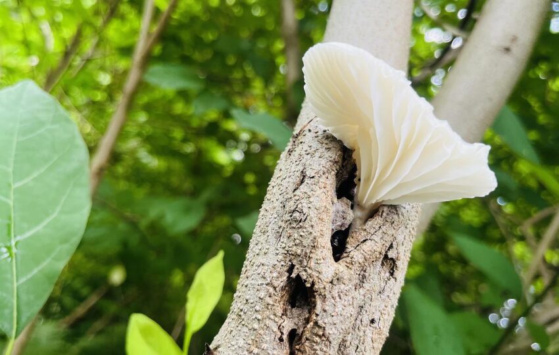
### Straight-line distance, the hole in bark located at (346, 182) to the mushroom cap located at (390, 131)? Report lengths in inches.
~0.9 inches.

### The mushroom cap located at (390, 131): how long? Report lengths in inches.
~2.3 inches.

